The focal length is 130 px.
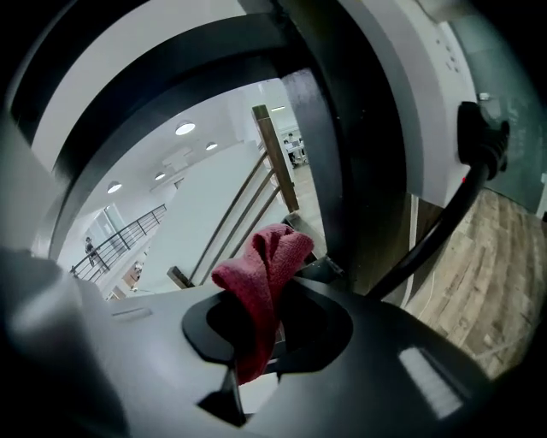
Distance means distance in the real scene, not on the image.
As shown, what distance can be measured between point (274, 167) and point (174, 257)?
176.6 cm

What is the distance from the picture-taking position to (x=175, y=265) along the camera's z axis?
152.9 centimetres

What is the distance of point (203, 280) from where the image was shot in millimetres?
1653

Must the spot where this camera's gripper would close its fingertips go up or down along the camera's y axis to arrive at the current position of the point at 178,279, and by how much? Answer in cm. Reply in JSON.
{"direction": "down", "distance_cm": 90.1}

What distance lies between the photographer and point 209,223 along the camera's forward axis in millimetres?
1431

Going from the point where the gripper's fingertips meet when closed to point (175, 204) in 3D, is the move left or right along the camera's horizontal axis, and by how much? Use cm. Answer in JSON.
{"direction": "left", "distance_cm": 112.0}

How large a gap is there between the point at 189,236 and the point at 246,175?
1.036 metres

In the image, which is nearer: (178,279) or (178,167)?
(178,279)

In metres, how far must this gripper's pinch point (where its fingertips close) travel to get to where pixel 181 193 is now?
1.564

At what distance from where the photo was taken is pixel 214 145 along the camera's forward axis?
15.203ft

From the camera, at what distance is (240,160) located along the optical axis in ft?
4.194

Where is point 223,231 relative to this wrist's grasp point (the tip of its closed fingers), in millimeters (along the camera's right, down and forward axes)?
(-590, 168, 1377)

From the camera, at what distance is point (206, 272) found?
1.631m

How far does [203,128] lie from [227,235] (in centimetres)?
452.8

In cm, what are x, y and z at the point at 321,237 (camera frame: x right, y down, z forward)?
(40.1, 20.1, 101.6)

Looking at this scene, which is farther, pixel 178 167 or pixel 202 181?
pixel 178 167

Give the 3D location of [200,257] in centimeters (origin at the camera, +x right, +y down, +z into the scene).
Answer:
(-97.6, 59.1, 154.8)

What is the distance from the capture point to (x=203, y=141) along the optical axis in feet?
15.273

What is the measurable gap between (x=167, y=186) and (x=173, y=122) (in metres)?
4.130

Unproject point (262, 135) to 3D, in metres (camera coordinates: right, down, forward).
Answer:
(-0.102, -0.757, 1.150)

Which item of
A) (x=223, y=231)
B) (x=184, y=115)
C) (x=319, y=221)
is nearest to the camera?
(x=319, y=221)

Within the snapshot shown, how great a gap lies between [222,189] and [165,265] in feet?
4.831

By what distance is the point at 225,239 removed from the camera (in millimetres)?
1519

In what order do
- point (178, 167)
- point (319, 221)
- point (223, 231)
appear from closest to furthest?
point (319, 221) < point (223, 231) < point (178, 167)

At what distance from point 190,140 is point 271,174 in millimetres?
5097

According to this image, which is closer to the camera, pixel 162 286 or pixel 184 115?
pixel 162 286

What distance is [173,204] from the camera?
1.282 m
